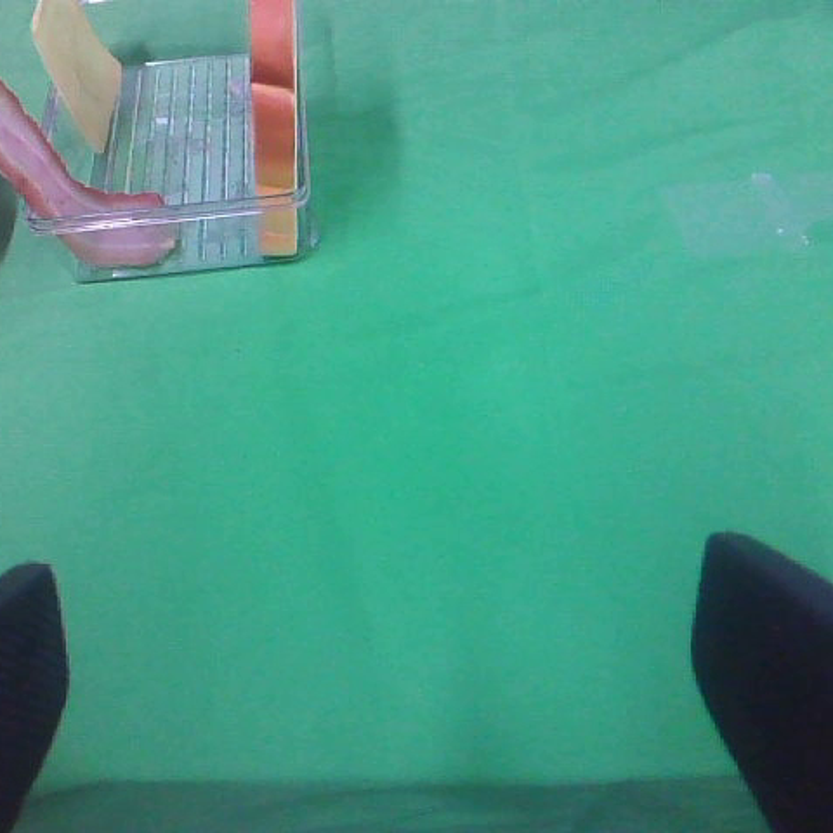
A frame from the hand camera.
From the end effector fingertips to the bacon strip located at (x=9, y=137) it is 341 mm.
